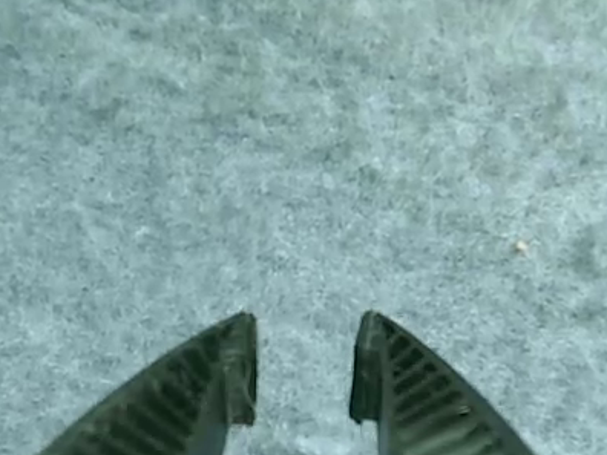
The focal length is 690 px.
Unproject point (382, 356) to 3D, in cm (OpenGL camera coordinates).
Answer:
(1.3, -2.2, -11.7)

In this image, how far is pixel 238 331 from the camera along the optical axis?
4.89 inches

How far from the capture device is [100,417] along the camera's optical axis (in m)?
0.098

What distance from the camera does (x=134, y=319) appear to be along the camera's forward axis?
0.174 meters

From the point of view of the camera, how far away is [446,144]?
18.0 centimetres

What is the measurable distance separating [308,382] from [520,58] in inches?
3.98

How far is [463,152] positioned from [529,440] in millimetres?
76

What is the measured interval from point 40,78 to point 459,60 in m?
0.107

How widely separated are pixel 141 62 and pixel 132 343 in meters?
0.071

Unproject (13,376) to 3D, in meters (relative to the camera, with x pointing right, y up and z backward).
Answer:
(-0.071, -0.036, -0.172)

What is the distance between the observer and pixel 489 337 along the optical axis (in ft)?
0.588

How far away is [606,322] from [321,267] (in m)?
0.075

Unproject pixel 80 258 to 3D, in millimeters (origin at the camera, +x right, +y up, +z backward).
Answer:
(-56, -8, -173)

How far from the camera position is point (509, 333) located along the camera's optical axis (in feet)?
0.588

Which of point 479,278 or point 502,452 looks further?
point 479,278

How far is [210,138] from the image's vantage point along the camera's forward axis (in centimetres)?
17.6

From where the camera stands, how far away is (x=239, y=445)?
6.88 inches

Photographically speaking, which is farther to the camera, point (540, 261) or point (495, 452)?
point (540, 261)

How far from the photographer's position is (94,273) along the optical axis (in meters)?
0.173

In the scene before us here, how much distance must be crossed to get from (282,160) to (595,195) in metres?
0.083
